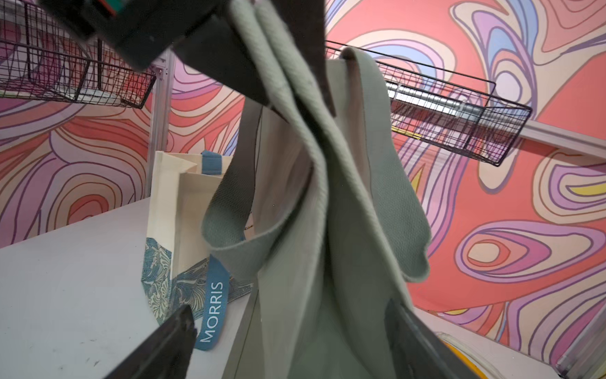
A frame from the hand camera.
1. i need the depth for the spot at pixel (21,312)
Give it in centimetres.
33
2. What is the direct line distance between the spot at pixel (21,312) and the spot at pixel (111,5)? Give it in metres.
0.50
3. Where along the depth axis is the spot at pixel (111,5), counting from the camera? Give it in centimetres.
7
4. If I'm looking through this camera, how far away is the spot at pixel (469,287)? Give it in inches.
24
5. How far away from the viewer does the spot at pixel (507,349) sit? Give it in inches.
23
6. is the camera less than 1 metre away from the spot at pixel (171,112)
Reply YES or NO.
YES.
